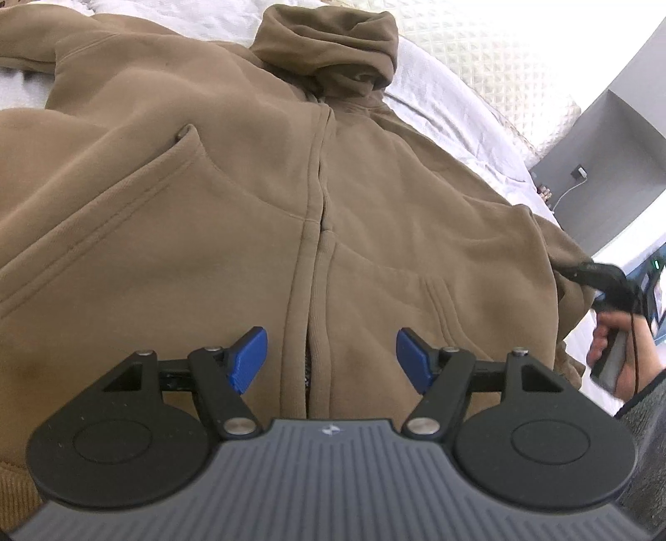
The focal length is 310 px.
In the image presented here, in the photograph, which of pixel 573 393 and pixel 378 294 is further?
pixel 378 294

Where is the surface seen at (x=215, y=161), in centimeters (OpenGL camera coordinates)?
(-7.0, 6.1, -16.9)

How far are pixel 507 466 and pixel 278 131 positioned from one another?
245mm

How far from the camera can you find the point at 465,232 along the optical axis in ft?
1.09

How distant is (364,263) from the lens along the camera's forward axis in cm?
24.6

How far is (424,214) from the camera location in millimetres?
344

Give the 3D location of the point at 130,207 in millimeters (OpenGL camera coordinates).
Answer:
(-94, 26, -121)

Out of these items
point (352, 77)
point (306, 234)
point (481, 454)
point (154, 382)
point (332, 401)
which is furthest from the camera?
point (352, 77)

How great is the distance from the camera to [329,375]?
168 mm

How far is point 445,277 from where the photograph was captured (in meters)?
0.28

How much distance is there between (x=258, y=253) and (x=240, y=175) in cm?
5.3

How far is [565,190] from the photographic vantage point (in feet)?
4.85

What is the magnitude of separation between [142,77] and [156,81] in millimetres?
26

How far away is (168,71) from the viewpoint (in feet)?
0.63

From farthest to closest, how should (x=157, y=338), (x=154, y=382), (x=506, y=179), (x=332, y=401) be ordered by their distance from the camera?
(x=506, y=179) > (x=332, y=401) > (x=157, y=338) > (x=154, y=382)

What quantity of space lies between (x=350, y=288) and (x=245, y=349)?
0.394ft

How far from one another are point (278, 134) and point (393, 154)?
23.3cm

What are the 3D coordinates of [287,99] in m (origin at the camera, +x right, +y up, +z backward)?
(-0.056, 0.192, -0.326)

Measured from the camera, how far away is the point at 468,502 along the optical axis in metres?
0.04

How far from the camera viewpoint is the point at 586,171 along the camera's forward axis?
1363 millimetres

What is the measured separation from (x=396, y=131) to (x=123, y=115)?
0.47 m

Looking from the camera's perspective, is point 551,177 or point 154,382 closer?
point 154,382

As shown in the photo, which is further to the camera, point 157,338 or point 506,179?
point 506,179
